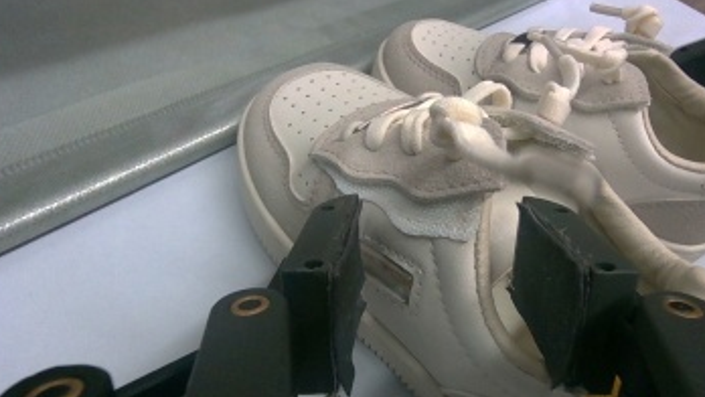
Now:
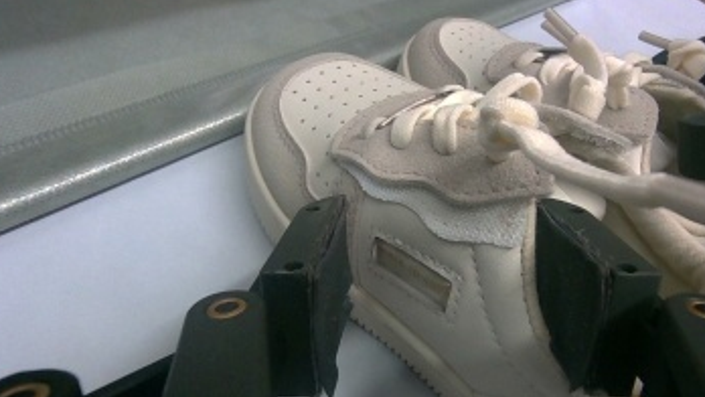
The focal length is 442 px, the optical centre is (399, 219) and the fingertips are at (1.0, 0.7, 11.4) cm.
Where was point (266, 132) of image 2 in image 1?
[256, 136]
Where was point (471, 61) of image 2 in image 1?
[455, 63]
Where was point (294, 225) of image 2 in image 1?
[310, 224]
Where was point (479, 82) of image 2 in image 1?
[470, 81]
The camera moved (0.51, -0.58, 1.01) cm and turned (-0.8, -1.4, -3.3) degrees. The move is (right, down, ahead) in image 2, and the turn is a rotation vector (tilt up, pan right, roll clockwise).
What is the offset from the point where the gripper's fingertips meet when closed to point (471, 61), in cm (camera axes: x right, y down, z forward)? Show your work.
Same point in image 1: (455, 63)
Lens distortion: small
Corrected for the turn = (455, 63) rotated by (0.8, 1.4, 3.3) degrees = (475, 59)
Parallax in x = 475 − 471 = 4 px, too small to triangulate
Estimated depth ≈ 17.4 cm
Right of the camera = (x − centre x) × depth ÷ focal length = (471 − 399) × 17.4 ÷ 442 = 2.8 cm
Down from the camera = (y − centre y) × depth ÷ focal length = (61 − 219) × 17.4 ÷ 442 = -6.2 cm
From the fingertips = (right, down, depth) − fingertips = (2.8, -6.2, 17.4) − (1.0, 0.7, 11.4) = (1.8, -6.9, 6.0) cm
Between the fingers? no
